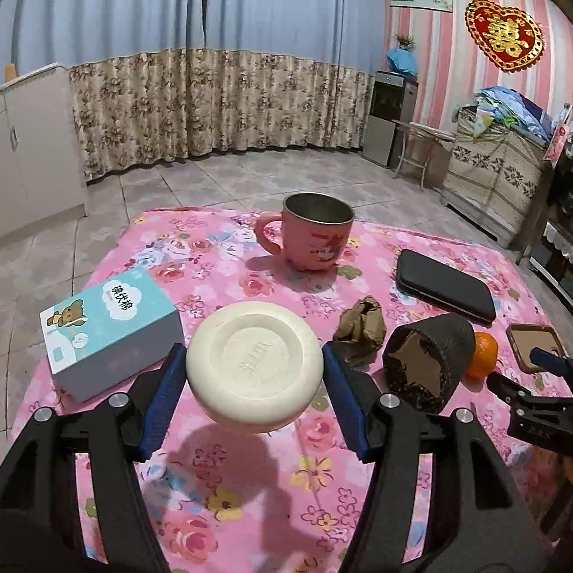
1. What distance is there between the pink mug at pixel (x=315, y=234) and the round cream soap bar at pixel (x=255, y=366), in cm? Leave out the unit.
18.6
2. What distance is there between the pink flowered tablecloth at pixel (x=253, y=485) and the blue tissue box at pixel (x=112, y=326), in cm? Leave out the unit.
14.6
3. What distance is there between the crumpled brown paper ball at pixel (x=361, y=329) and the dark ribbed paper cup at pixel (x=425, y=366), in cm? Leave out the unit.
6.3
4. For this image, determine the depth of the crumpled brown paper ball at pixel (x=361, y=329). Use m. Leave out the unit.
0.206
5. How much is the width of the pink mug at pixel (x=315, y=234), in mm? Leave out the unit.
79
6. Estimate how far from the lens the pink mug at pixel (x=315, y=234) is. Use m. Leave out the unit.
0.260
